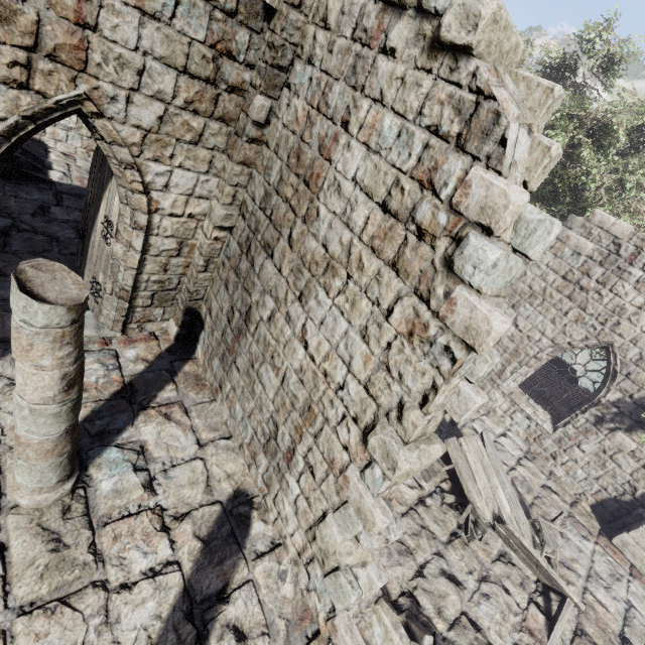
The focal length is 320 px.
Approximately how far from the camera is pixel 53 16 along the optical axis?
353 cm

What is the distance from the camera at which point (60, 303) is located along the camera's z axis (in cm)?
266

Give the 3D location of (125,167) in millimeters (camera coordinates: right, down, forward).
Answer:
(-2940, -2308, 4812)

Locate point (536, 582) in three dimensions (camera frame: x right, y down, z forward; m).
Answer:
(4.55, 5.51, 6.85)

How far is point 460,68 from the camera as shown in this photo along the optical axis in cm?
292

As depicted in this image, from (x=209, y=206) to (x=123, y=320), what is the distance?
9.55ft

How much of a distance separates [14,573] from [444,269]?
5.71 meters

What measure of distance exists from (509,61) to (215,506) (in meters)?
6.69

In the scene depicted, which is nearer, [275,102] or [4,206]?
[275,102]

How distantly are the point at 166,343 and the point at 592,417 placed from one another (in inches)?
478

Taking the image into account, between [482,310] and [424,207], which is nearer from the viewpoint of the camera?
[482,310]

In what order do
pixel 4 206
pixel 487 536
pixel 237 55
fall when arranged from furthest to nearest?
pixel 4 206 → pixel 487 536 → pixel 237 55

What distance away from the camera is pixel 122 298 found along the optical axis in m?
6.18

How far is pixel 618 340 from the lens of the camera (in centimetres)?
929

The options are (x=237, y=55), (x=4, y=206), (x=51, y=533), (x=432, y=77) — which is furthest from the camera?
(x=4, y=206)

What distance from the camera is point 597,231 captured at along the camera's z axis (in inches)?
377

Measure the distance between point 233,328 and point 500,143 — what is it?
15.6 ft

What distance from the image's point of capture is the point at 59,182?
993 centimetres

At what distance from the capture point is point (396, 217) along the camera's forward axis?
345cm

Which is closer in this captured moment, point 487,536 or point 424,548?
point 424,548

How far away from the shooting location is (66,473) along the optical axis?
4.11 metres

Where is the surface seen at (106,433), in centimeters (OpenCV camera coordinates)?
(-345, 178, 515)

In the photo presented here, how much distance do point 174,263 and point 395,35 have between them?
5.01 meters
